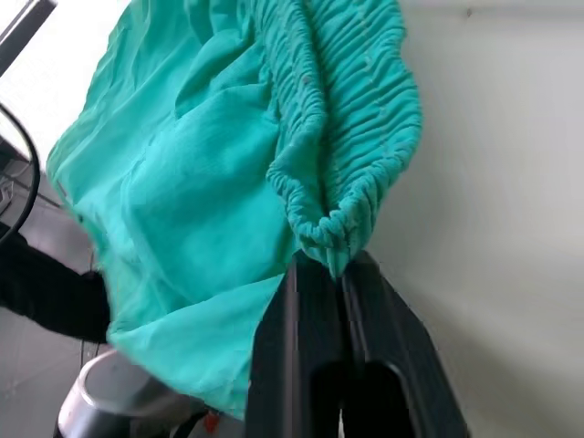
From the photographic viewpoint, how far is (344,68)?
3.69 inches

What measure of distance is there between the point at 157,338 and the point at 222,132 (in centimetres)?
6.9

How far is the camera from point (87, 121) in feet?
0.751

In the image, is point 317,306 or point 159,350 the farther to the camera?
point 159,350

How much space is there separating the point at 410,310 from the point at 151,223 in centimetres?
8.9

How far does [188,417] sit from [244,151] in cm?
30.9

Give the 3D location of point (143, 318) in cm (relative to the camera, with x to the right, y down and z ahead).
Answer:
(-5.3, 3.7, 13.2)

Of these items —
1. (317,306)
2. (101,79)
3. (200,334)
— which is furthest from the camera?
(101,79)

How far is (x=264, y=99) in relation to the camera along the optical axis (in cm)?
12.4

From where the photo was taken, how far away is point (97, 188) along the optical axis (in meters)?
0.195

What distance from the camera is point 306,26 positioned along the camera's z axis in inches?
4.22

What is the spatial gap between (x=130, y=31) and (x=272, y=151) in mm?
189

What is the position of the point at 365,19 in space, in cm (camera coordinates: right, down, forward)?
(2.1, -5.3, 9.6)

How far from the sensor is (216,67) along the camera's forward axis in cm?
15.1

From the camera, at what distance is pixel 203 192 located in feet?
0.385

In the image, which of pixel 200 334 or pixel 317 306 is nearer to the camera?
pixel 317 306

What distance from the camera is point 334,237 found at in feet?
0.237

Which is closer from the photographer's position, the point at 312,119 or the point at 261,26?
the point at 312,119

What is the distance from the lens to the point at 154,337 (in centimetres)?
11.2

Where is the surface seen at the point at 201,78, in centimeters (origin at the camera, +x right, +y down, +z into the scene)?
(-3.8, -6.1, 15.7)

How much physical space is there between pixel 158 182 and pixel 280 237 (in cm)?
4.8

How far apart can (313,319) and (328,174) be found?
1.53 inches

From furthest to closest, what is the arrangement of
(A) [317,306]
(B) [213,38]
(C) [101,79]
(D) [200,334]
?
(C) [101,79]
(B) [213,38]
(D) [200,334]
(A) [317,306]
